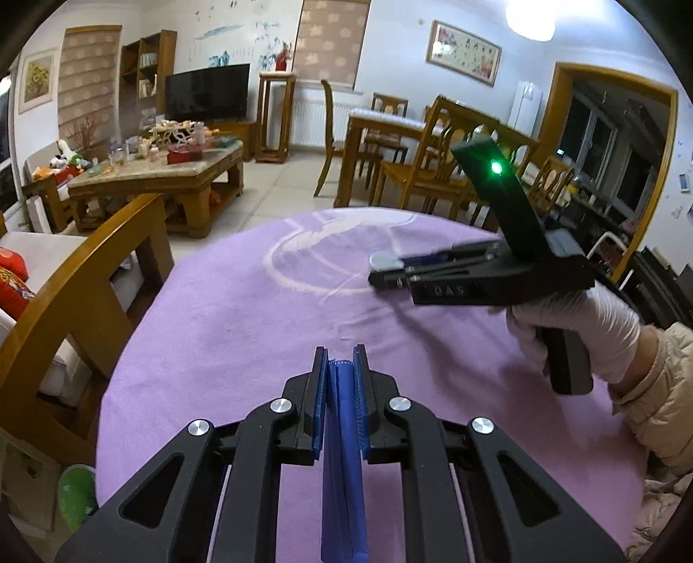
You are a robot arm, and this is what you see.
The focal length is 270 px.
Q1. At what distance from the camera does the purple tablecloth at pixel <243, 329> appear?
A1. 198mm

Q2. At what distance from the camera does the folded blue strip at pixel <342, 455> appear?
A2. 89mm

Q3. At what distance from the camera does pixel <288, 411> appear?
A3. 75mm

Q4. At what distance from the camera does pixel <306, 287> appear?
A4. 245mm

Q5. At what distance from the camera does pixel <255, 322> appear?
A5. 205mm

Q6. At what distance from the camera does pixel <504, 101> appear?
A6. 2482mm

